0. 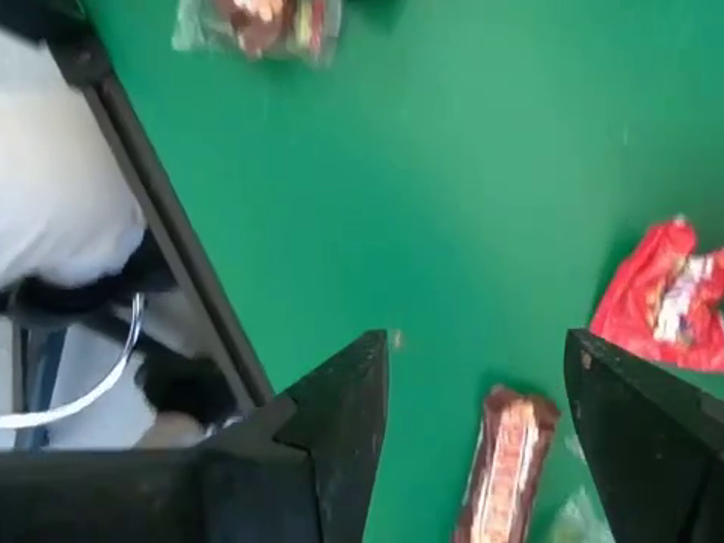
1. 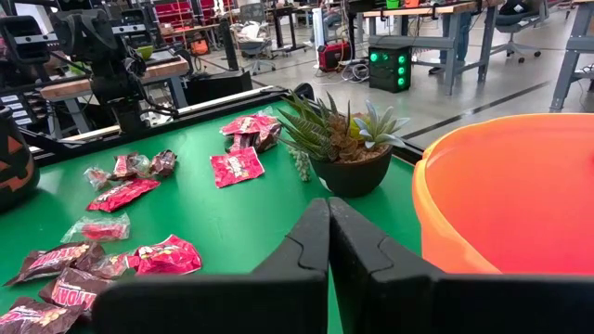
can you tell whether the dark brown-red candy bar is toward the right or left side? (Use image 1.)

left

